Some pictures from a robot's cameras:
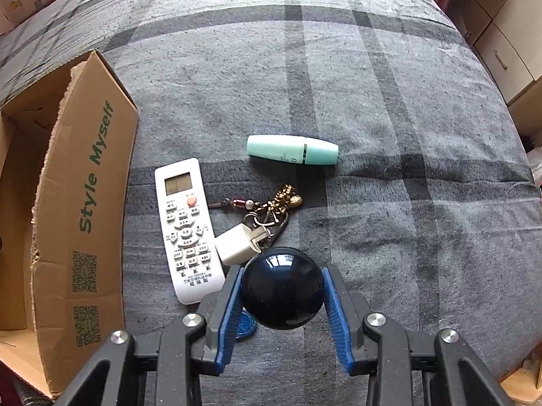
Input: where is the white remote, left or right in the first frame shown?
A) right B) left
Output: B)
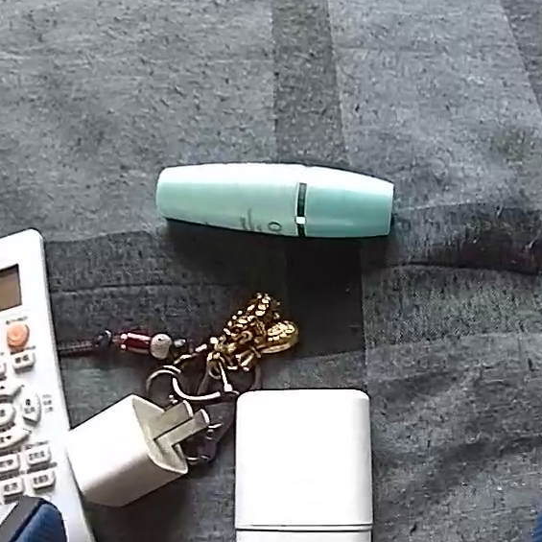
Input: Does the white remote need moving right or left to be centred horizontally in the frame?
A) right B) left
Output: A)
